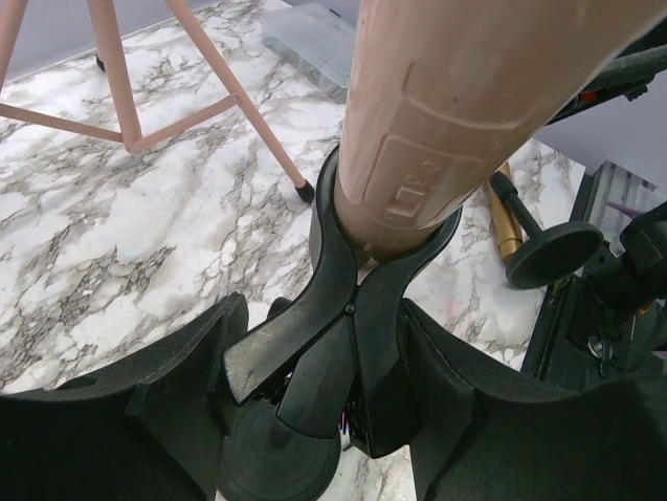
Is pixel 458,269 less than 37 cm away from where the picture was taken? no
